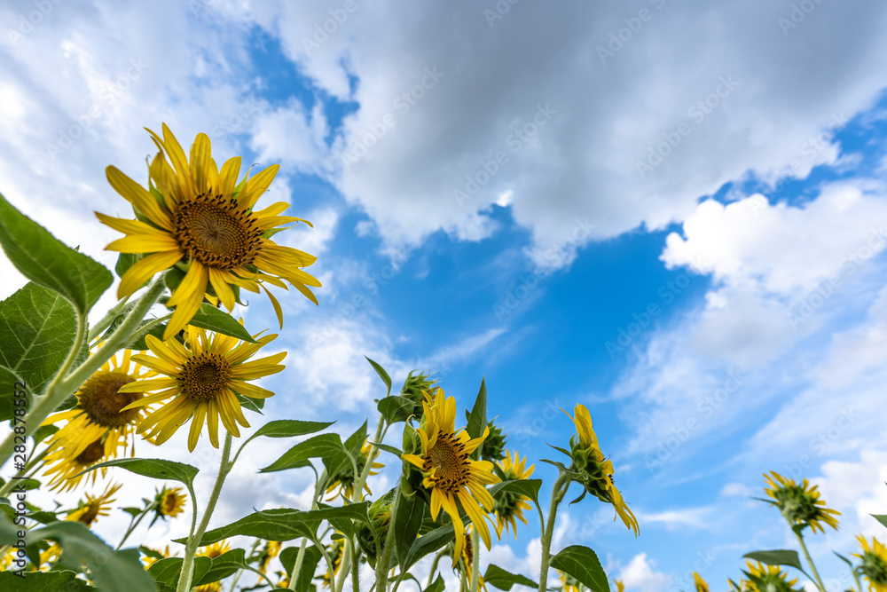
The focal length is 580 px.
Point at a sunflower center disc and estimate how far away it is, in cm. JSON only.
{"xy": [216, 232], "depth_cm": 42.6}
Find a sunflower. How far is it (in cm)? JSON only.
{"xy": [204, 230], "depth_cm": 42.4}
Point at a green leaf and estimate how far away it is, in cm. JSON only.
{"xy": [284, 523], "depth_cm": 47.7}
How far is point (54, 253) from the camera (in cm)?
32.9
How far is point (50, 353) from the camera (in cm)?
42.7
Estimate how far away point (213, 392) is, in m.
0.560
